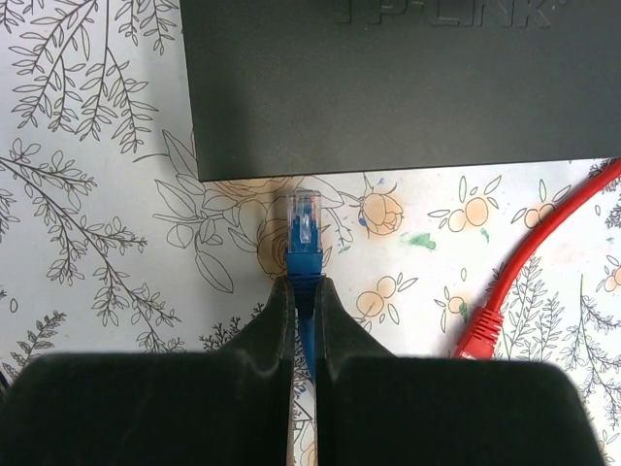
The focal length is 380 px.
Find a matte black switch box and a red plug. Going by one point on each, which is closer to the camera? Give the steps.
Matte black switch box: at (307, 86), depth ≈ 11.4 cm
Red plug: at (477, 340), depth ≈ 16.7 cm
Compare the depths: 11.4 < 16.7
Closer to the camera: matte black switch box
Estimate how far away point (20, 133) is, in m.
0.122
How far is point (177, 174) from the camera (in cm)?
13.5
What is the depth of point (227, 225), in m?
0.143
